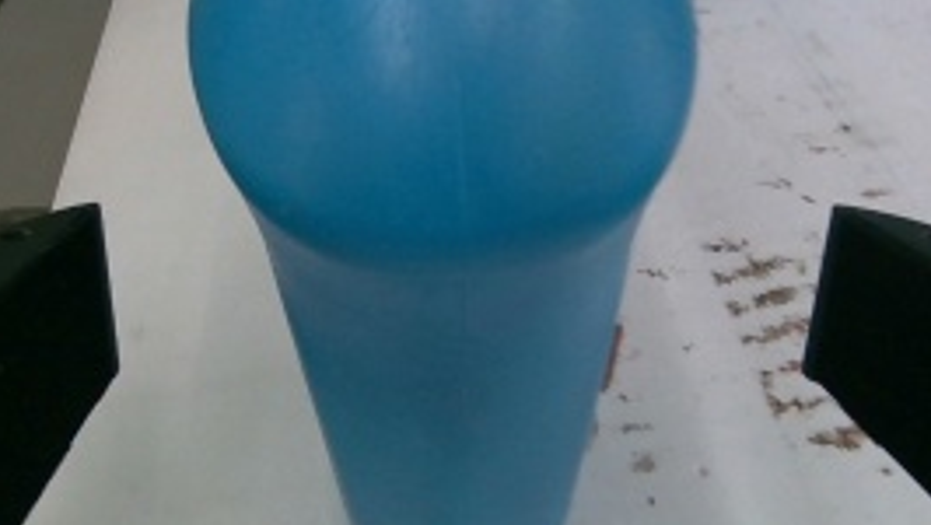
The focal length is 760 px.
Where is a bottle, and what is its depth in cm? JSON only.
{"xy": [442, 15], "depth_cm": 6.1}
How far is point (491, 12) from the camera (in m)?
0.061
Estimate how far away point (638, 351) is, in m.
0.224
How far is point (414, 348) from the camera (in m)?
0.079
